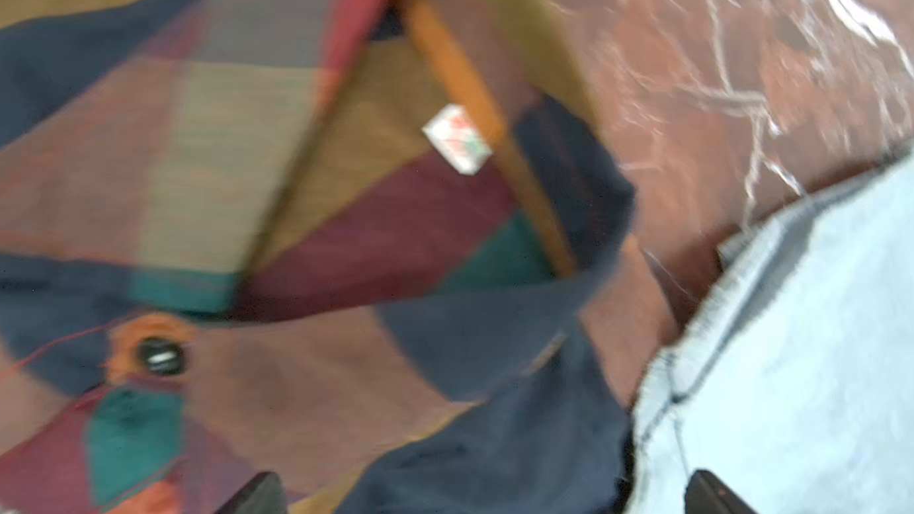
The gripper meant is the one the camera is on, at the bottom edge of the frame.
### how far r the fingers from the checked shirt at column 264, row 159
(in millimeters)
91 millimeters away.

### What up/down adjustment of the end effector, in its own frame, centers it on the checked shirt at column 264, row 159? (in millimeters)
You'd move 55 millimeters up.

